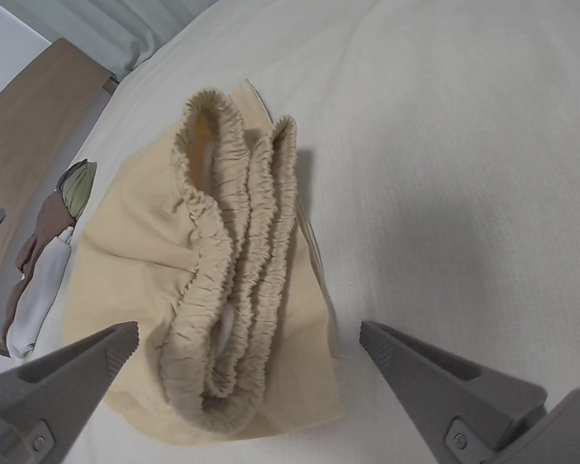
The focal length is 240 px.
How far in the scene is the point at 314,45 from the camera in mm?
197

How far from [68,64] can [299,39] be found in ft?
4.513

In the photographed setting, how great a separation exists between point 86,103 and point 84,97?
3.5 centimetres

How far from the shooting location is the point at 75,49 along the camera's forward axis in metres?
0.724

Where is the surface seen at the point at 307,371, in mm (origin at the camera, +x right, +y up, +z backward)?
(10, -63, -102)

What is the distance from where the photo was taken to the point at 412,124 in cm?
11.9

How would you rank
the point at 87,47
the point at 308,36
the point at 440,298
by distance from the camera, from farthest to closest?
the point at 87,47 > the point at 308,36 > the point at 440,298

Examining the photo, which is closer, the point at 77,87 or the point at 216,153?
the point at 216,153

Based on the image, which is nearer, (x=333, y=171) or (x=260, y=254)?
(x=260, y=254)

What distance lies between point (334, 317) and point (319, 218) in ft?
0.168

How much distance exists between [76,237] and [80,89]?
1.069m

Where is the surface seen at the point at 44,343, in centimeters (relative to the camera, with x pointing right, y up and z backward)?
(-40.1, -20.9, -25.8)

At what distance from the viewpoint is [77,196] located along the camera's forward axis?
1.268ft

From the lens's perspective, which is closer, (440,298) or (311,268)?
(440,298)

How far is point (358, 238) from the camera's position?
0.117 meters

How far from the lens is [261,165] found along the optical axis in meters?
0.110

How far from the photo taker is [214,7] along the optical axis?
2.264ft

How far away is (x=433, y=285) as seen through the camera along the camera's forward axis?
0.308 ft

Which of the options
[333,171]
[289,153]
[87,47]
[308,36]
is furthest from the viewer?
[87,47]

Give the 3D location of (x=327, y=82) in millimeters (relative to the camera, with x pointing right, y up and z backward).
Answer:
(32, 112, -163)

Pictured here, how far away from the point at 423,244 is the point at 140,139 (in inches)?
17.14

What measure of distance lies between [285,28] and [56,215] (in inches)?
22.84

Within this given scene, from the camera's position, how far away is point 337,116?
147 millimetres
